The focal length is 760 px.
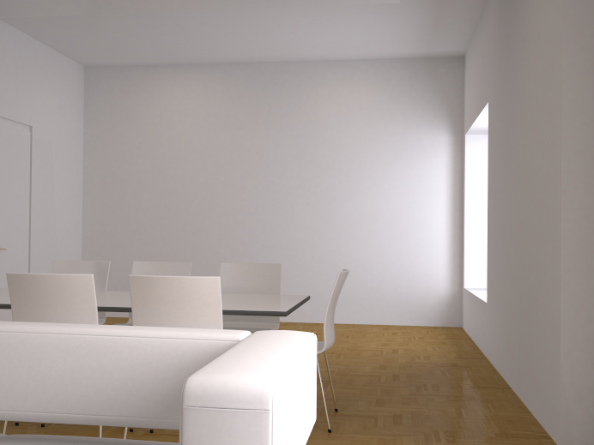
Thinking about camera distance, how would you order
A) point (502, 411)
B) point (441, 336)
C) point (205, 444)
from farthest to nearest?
1. point (441, 336)
2. point (502, 411)
3. point (205, 444)

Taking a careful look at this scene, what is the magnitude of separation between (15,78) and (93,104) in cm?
198

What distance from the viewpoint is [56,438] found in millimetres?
2200

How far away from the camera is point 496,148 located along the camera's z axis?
267 inches

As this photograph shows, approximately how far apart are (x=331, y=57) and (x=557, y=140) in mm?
6024

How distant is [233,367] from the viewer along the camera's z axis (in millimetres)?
1537

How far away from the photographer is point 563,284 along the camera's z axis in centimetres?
418

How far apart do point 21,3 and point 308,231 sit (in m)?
4.64

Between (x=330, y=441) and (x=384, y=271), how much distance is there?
19.4 feet

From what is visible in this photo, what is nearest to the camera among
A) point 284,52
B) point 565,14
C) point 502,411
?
point 565,14

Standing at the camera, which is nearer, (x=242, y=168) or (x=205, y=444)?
(x=205, y=444)

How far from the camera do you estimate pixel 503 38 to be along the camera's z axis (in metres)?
6.44

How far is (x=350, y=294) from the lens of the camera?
10.1 meters

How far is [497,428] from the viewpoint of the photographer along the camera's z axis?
4573 mm

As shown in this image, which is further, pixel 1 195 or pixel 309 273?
pixel 309 273

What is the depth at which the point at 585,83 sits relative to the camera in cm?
419

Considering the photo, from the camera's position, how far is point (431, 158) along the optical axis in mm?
9979

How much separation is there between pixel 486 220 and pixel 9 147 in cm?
579

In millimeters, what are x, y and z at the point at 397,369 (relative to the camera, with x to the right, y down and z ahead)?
(863, 1267, 6557)

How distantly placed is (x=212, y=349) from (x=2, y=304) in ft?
8.86

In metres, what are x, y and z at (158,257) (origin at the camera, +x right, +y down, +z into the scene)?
(-1.91, 0.48, 10.40)

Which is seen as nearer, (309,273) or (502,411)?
(502,411)

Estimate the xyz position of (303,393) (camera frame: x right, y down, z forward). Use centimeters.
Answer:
(2, 41, 184)
